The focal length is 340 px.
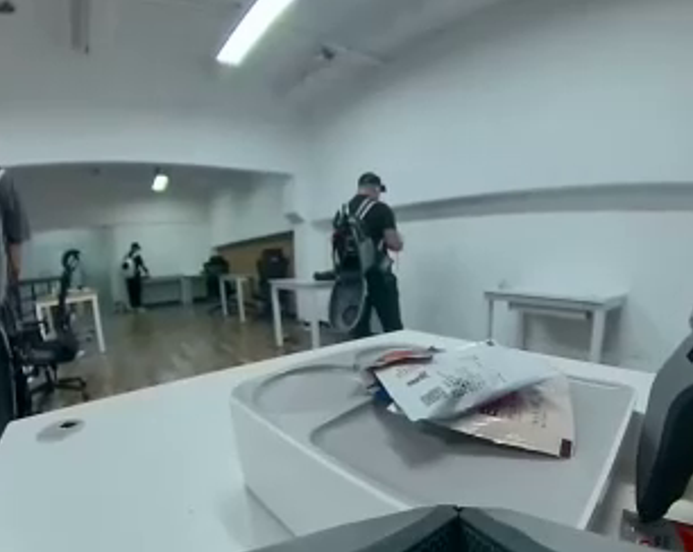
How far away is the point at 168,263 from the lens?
6427 millimetres

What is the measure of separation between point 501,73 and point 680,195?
1.612 m

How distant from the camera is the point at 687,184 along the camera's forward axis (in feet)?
4.428

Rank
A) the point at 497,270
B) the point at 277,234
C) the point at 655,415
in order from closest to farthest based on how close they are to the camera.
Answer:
the point at 655,415 < the point at 497,270 < the point at 277,234

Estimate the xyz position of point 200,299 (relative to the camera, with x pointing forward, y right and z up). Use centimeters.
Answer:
(664.2, -276.3, -38.9)

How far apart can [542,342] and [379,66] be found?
10.522ft

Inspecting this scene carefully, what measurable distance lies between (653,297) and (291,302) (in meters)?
4.587

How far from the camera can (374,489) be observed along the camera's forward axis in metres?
0.124

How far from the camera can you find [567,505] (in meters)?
0.094

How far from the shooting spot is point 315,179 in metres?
4.569

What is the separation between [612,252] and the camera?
180.7 centimetres

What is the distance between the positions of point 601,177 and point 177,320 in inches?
241.63

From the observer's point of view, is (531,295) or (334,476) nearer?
(334,476)

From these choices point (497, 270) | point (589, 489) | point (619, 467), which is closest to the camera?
point (589, 489)

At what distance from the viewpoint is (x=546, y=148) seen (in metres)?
2.094

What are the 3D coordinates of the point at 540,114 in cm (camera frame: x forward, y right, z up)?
(211.5, 127.9, 121.4)

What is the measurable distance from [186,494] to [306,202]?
15.373 ft

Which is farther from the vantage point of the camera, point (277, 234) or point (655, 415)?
point (277, 234)

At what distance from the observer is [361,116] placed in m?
3.757

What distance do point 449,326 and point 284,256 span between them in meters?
2.916

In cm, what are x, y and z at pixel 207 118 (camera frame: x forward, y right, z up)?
(402.0, -165.8, 181.6)

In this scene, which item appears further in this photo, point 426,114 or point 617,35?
point 426,114

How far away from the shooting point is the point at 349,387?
24.4 cm
